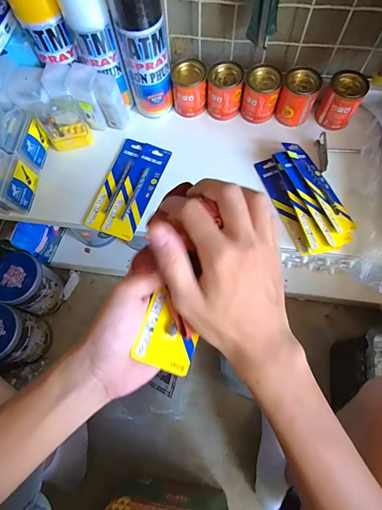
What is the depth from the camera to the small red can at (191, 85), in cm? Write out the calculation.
Edges: (188, 58), (188, 118)
Actual size across the view ~ 9.7 cm
Size in pixels = 118 - 58 = 60 px
Focal length ~ 310 px
Depth = focal length * actual size / size in pixels = 310 * 9.7 / 60 = 50.1 cm
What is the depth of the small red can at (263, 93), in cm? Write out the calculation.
Edges: (266, 64), (254, 123)
Actual size across the view ~ 9.6 cm
Size in pixels = sqrt((266 - 254)**2 + (123 - 64)**2) = 60 px
Depth = focal length * actual size / size in pixels = 310 * 9.6 / 60 = 49.6 cm
